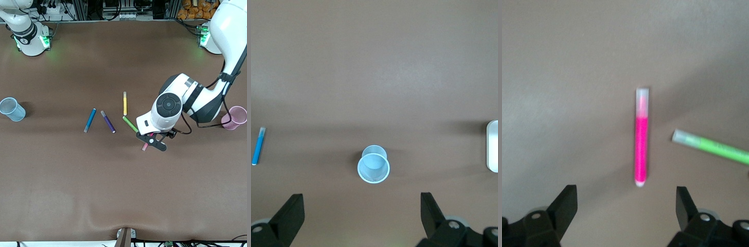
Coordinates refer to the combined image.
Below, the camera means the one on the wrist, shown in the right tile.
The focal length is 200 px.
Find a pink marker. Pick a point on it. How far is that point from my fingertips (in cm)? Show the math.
Where the fingertips would meet: pixel (626, 201), depth: about 16.4 cm
Pink marker: pixel (641, 143), depth: about 26.2 cm
Ahead = object depth - fingertip depth = 26.2 - 16.4 = 9.8 cm
Right of the fingertips: about 1.4 cm
Down from the fingertips: about -3.9 cm
Total distance = sqrt(ahead^2 + right^2 + down^2) = sqrt(9.8^2 + 1.4^2 + (-3.9)^2) = 10.6 cm
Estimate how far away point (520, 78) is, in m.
0.245
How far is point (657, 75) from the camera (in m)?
0.250
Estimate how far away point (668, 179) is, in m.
0.290
